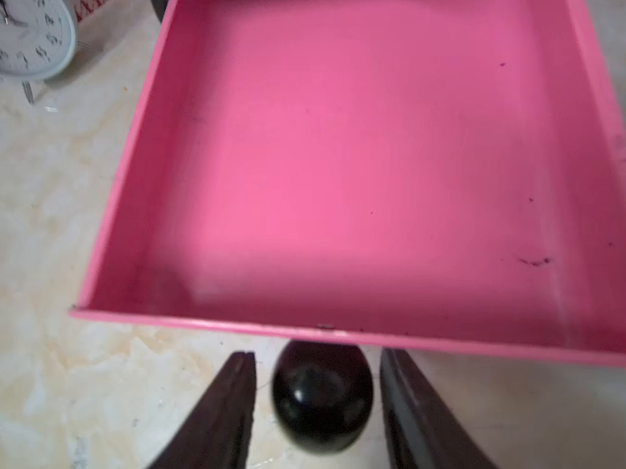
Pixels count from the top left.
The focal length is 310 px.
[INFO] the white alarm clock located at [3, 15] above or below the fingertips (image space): above
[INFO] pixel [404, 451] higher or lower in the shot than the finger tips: lower
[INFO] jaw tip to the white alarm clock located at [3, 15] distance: 41.1 cm
